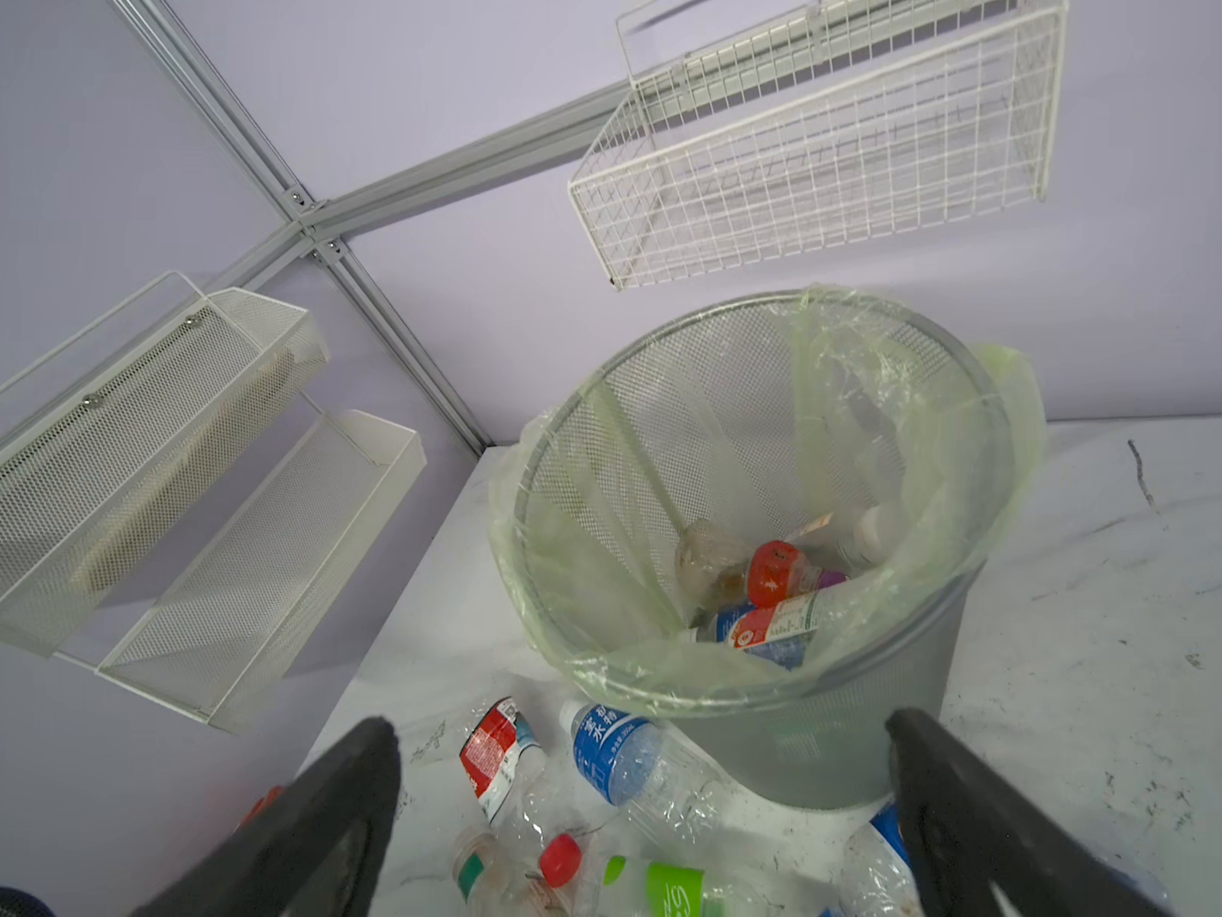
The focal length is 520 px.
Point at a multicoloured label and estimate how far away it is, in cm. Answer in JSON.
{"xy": [499, 740], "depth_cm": 48.2}
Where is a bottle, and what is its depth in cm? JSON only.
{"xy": [647, 775], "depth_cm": 41.0}
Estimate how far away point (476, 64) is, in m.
0.47
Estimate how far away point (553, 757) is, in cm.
49.6
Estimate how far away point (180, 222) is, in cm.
55.9
